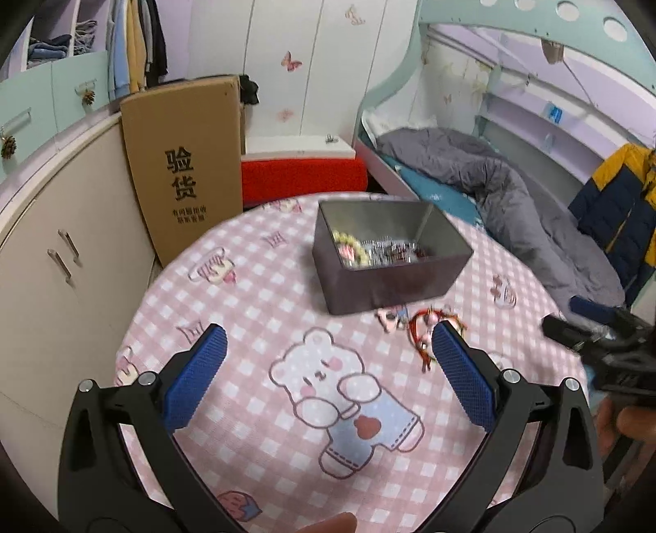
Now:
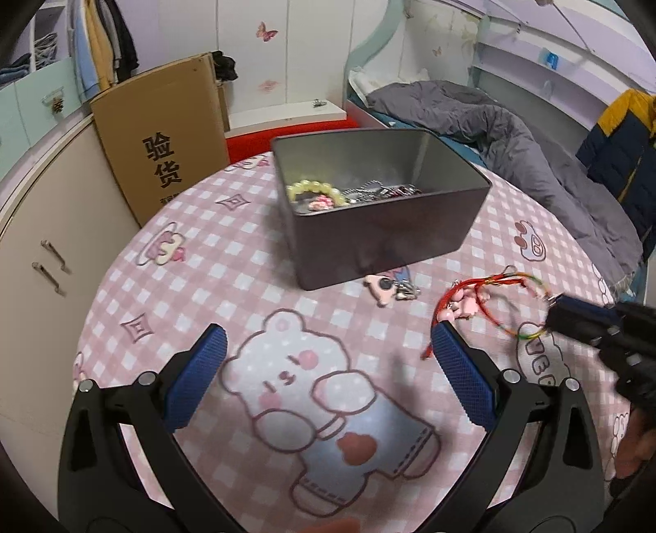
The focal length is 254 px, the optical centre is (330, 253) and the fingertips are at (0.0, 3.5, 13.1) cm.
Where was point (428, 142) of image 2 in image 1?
[431, 213]
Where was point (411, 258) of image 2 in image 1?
[409, 299]
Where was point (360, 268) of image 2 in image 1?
[373, 304]
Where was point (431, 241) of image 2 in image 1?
[425, 289]
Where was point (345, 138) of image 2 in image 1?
[370, 205]
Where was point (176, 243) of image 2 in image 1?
[226, 267]
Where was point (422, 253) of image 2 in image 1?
[417, 296]
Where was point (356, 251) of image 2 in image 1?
[371, 292]
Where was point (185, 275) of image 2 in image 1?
[237, 294]
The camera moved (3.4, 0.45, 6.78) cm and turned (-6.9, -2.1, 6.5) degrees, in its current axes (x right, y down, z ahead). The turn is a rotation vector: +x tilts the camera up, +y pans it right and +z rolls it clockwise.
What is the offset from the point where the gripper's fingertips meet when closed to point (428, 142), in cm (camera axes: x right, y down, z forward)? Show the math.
Match in image 1: (431, 213)
Lens distortion: too large to triangulate
Estimated depth ~ 20.9 cm
Right of the camera ~ 9.2 cm
Down from the camera ~ -10.4 cm
Offset = (right, down, depth) - fingertips = (9.2, -10.4, 20.9) - (0.0, 3.5, 13.1) = (9.2, -13.9, 7.8) cm
Between the fingers? no
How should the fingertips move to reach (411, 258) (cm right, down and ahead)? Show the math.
Match in image 1: (409, 299)
Lens distortion: too large to triangulate
Estimated depth ~ 18.2 cm
Right of the camera ~ 6.1 cm
Down from the camera ~ 0.4 cm
Offset = (right, down, depth) - fingertips = (6.1, 0.4, 18.2) - (0.0, 3.5, 13.1) = (6.1, -3.1, 5.1) cm
Between the fingers? no
